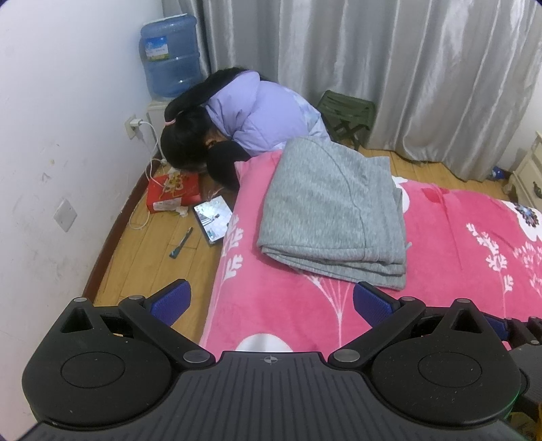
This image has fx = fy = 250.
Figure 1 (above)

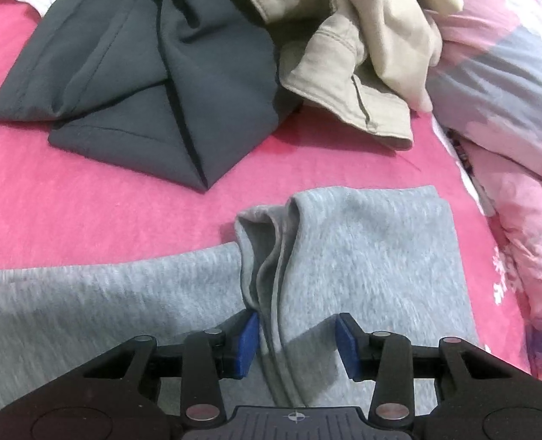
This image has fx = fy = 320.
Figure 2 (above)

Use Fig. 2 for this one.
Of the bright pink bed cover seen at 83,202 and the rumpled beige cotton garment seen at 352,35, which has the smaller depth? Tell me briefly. It's the bright pink bed cover.
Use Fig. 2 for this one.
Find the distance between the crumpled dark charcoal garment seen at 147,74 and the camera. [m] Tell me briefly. Somewhere near 0.15 meters.
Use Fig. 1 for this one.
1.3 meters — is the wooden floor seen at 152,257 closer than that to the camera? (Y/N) Y
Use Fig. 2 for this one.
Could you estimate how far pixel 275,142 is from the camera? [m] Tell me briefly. Roughly 0.21 meters from the viewpoint.
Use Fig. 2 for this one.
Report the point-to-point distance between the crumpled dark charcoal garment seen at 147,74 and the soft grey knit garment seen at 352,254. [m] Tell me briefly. Around 0.15 meters.
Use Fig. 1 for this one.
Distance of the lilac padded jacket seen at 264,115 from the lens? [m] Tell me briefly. About 0.71 meters from the camera.
